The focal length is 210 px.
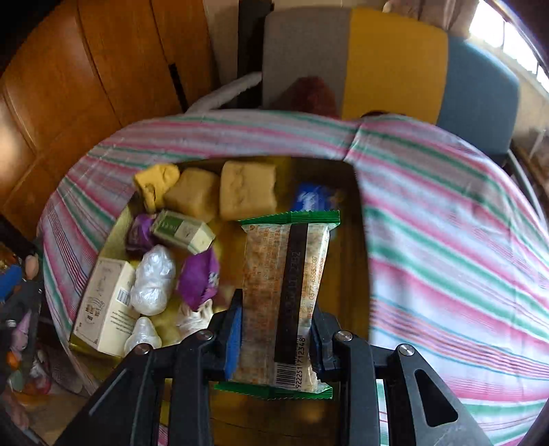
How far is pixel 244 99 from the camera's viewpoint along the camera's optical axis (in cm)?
86.8

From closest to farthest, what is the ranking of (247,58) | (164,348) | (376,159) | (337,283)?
(164,348), (337,283), (376,159), (247,58)

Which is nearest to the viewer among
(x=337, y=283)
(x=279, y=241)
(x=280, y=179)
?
(x=279, y=241)

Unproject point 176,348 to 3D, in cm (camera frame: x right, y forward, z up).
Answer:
(-4.0, 7.3, -4.6)

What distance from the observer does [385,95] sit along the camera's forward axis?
580 mm

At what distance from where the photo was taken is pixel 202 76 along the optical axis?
973 mm

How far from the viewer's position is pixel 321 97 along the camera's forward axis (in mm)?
639

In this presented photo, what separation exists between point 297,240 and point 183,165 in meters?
0.224

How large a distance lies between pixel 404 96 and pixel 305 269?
0.848 m

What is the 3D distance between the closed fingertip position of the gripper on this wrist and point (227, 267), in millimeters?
100

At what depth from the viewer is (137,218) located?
22.5cm

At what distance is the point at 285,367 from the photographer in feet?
0.287

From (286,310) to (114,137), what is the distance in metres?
0.831

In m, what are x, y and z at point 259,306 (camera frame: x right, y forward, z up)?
(-0.007, 0.100, -0.033)

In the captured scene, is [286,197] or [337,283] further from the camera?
[286,197]

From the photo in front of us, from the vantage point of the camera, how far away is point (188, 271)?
0.521ft

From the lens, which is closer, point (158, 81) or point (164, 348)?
point (164, 348)

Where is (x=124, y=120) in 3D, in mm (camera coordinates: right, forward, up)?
(-706, 696, 559)

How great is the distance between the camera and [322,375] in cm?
6.5

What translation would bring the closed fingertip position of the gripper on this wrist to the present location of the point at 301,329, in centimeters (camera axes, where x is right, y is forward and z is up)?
(1.2, -3.8, -0.5)

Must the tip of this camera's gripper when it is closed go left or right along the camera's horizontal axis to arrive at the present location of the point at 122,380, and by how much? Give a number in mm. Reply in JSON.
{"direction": "left", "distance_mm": 54}

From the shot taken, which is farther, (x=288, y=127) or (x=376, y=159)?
(x=288, y=127)

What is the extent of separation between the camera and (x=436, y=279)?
0.187 metres

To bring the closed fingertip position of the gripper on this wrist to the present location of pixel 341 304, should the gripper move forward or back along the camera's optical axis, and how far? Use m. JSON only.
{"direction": "forward", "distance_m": 0.052}

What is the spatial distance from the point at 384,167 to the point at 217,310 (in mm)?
306

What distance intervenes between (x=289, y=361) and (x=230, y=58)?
145.0 cm

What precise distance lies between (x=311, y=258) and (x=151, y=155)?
44.7cm
